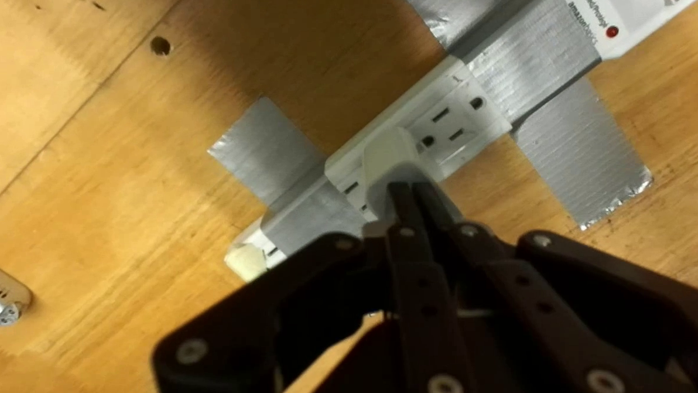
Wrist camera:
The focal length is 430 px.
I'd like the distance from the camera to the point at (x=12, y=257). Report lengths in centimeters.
27.7
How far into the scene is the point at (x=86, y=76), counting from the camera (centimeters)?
23.5
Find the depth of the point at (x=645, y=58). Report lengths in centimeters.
21.4
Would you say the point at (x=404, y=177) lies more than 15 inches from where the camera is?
no
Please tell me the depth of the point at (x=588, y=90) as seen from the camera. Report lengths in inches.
8.5
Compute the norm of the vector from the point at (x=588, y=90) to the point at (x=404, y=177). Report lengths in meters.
0.117
